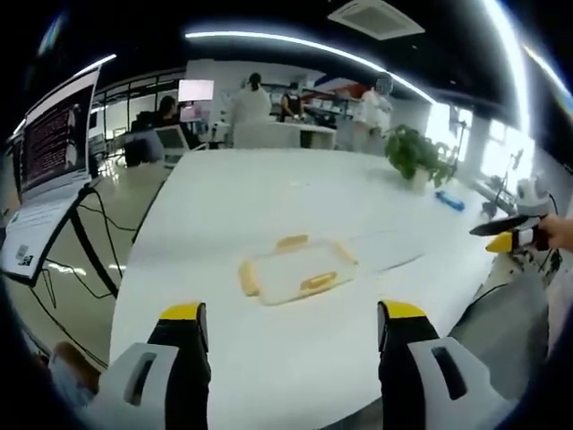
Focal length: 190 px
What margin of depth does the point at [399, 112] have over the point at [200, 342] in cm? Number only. 432.1
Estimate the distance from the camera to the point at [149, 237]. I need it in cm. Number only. 33.2
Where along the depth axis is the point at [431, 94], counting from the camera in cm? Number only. 332.8
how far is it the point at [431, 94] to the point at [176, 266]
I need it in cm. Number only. 606.5
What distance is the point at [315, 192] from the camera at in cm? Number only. 60.6
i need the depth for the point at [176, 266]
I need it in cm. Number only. 28.4
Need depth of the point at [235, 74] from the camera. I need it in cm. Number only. 346.1
